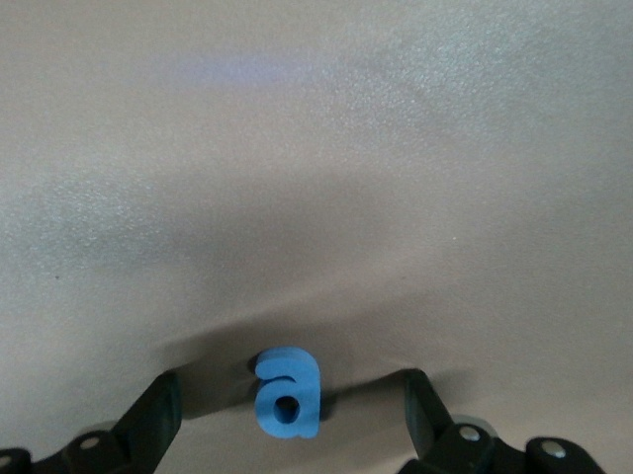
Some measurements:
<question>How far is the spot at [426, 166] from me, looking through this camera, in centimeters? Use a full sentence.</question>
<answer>The camera is separated from the spot at [426, 166] by 12.8 cm.</answer>
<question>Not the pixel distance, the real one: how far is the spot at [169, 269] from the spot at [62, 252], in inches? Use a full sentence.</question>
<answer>The spot at [62, 252] lies at a distance from the spot at [169, 269] of about 1.5 in.</answer>
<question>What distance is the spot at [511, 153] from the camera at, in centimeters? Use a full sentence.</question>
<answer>The estimated depth of the spot at [511, 153] from the camera is 12.7 cm.</answer>
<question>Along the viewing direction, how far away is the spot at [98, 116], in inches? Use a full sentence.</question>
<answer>The distance between the lens and the spot at [98, 116] is 4.9 in.</answer>
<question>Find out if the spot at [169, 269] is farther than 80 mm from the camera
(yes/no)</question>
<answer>yes</answer>
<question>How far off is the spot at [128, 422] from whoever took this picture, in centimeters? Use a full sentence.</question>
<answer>The distance from the camera to the spot at [128, 422] is 11.4 cm.</answer>
